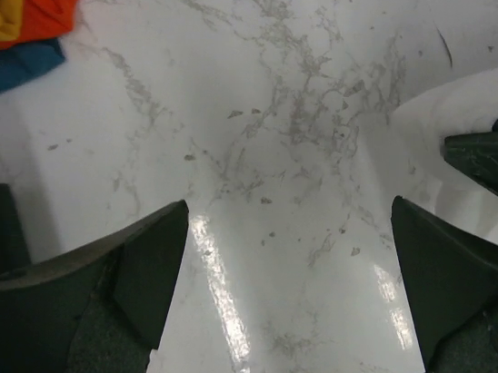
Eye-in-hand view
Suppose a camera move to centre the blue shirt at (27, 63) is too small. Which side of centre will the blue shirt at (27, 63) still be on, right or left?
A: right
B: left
B
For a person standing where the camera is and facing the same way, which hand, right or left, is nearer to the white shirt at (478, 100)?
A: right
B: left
A
